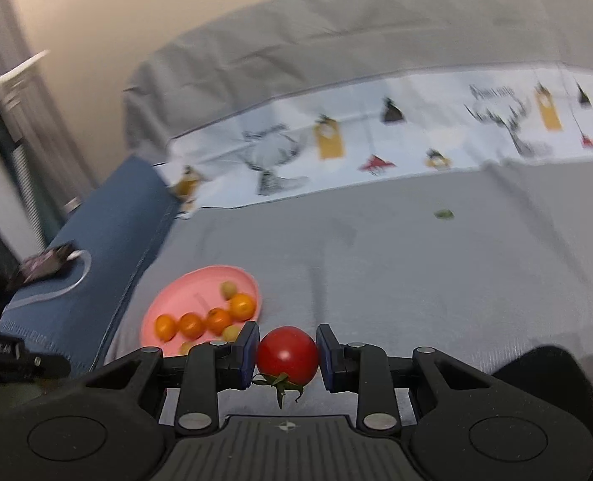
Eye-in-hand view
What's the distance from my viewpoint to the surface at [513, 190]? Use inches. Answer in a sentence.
The z-distance from the camera to the surface at [513, 190] is 18.9 inches.
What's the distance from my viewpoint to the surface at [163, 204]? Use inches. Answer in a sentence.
The z-distance from the camera to the surface at [163, 204] is 28.1 inches.
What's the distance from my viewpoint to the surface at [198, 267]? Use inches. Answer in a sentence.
The z-distance from the camera to the surface at [198, 267] is 22.1 inches.
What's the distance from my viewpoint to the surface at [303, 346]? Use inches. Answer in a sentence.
The z-distance from the camera to the surface at [303, 346] is 4.8 inches.
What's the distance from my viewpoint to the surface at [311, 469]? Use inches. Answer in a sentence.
The z-distance from the camera to the surface at [311, 469] is 1.7 inches.
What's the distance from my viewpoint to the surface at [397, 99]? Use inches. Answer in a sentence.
The z-distance from the camera to the surface at [397, 99] is 27.5 inches.
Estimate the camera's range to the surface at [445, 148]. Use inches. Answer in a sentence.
Measured from the camera, the surface at [445, 148] is 25.6 inches away.
